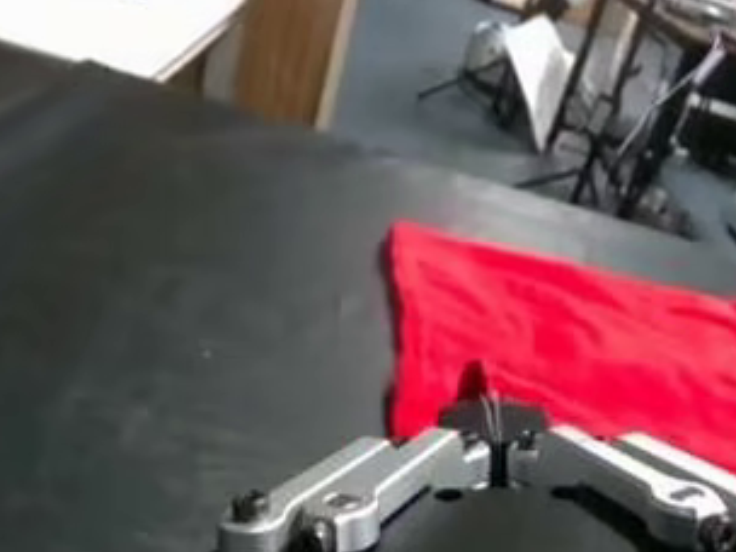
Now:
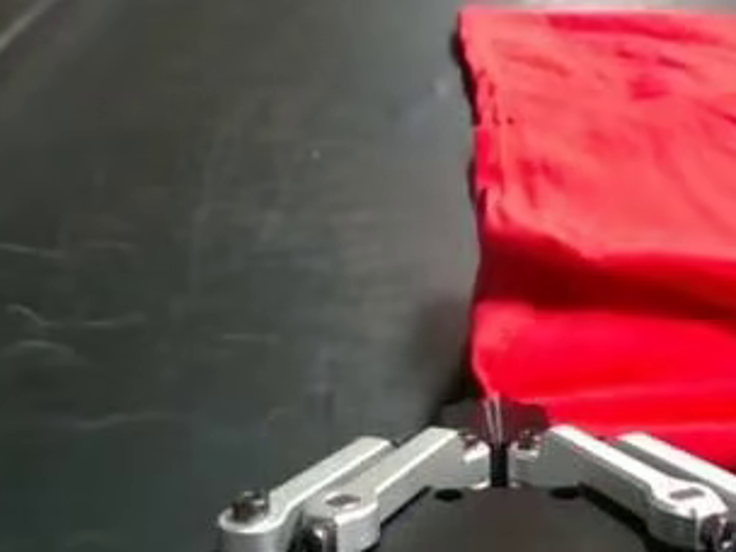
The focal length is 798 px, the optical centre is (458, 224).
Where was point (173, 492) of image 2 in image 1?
out of view
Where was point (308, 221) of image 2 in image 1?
[177, 429]
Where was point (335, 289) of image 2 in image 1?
[181, 516]
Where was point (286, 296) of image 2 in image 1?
[129, 514]
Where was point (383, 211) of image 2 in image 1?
[255, 435]
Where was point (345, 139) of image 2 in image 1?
[240, 342]
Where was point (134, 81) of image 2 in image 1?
[51, 224]
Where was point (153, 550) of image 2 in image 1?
out of view
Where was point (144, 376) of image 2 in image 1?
out of view
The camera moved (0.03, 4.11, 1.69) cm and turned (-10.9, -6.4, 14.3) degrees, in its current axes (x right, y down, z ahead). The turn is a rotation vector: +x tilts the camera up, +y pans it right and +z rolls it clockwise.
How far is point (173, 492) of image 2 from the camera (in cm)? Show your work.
In image 1: out of view, so can't triangulate
Depth by eye ≈ 21.1 cm
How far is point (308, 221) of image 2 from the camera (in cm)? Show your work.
In image 1: (177, 429)
Lens distortion: small
With the camera's turn undone = (177, 429) rotated by (10.9, 6.4, -14.3) degrees = (318, 318)
Parallax in y = 318 - 221 = 97 px
Pixels from centre = 318 - 224 = 94 px
Depth = (focal length * move down - pixels from centre * move ahead) / parallax = (798 * 4.11 - 94 * 1.69) / 97 = (3279.78 - 158.86) / 97 = 3120.92 / 97 = 32.2 cm
